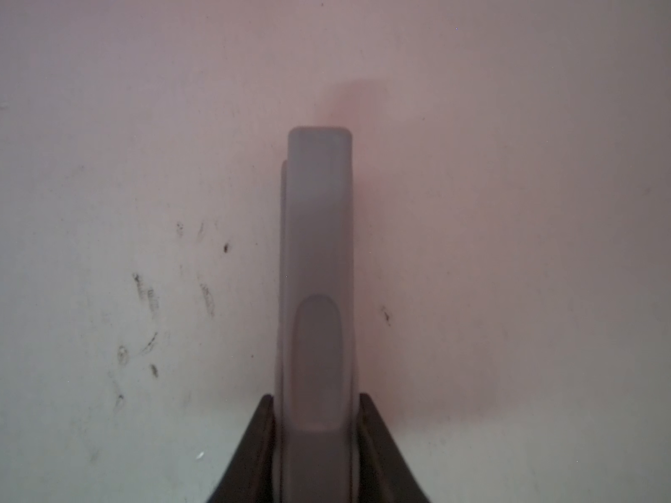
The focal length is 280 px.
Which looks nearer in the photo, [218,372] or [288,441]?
[288,441]

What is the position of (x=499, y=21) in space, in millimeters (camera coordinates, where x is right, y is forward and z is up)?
(73, 133, 97)

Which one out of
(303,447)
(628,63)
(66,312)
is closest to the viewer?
(303,447)

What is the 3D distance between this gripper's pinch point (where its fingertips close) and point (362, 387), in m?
0.022

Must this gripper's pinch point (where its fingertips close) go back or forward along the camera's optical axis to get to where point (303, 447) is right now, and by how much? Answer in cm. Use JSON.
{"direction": "back", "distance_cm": 2.2}

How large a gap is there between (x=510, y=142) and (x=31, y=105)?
211 mm

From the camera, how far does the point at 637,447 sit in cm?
11.2

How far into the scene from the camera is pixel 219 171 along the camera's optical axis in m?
0.116

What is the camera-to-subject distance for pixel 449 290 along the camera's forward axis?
0.115 m

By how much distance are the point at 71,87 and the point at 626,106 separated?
0.243 meters

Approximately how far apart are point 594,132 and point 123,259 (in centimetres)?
20.4

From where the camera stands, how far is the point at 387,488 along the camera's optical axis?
6.2 centimetres

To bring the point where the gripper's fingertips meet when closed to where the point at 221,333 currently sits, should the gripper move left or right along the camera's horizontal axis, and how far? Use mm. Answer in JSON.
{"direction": "left", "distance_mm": 39}

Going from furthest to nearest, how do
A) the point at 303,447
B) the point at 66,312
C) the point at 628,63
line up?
the point at 628,63
the point at 66,312
the point at 303,447

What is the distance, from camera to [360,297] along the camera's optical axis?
11.3cm

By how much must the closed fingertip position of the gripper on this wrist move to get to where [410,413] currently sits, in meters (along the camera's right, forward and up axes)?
(0.035, 0.014, -0.006)

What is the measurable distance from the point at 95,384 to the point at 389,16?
0.627ft

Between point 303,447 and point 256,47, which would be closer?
point 303,447

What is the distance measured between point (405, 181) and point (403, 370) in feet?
0.232

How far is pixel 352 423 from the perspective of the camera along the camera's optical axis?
77mm

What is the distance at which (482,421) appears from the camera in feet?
0.361

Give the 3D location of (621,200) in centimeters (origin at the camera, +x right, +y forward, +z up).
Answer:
(11.6, 12.4, 1.9)

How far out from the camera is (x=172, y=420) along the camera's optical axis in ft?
0.338

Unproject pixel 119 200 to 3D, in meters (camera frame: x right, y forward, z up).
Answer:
(-0.092, 0.112, 0.020)

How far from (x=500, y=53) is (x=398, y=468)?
155 mm

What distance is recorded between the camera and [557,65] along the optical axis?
0.131m
